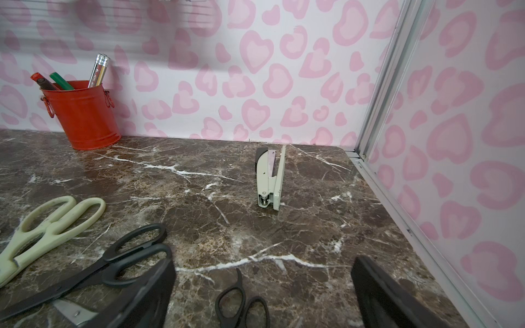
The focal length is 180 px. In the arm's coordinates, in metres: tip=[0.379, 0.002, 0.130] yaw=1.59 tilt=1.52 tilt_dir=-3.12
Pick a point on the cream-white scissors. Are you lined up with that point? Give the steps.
Cream-white scissors: pixel (61, 219)
Spot straight below the gripper: below the picture
Offset right in the picture ≈ -0.255 m
Offset up in the picture ≈ 0.113 m
Picture right, in the arm's axes = (cos(yaw), sin(yaw)) = (cos(1.59), sin(1.59)) = (-0.019, 1.000)
Picture up, in the arm's axes = (-sin(yaw), cos(yaw)) = (-1.000, -0.019)
Move = offset right × picture right + offset up × picture up = -0.255 × (-0.019, 1.000) + 0.113 × (-1.000, -0.019) = (-0.108, -0.257) m
New position = tip + move = (0.379, 0.002) + (-0.108, -0.257) = (0.271, -0.255) m
Length of the move = √((-0.108)² + (-0.257)²) = 0.279 m
Lined up (within 0.02 m)? 0.279 ≥ 0.02, so no
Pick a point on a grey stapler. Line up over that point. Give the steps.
Grey stapler: pixel (268, 183)
Spot straight below the gripper: below the picture
Offset right in the picture ≈ 0.016 m
Offset up in the picture ≈ 0.183 m
Picture right, in the arm's axes = (cos(yaw), sin(yaw)) = (cos(1.59), sin(1.59)) = (-0.019, 1.000)
Picture up, in the arm's axes = (-sin(yaw), cos(yaw)) = (-1.000, -0.019)
Move = offset right × picture right + offset up × picture up = 0.016 × (-0.019, 1.000) + 0.183 × (-1.000, -0.019) = (-0.183, 0.013) m
New position = tip + move = (0.379, 0.002) + (-0.183, 0.013) = (0.196, 0.015) m
Length of the move = √((-0.183)² + 0.013²) = 0.183 m
Already lined up (within 0.02 m)? 0.183 ≥ 0.02, so no
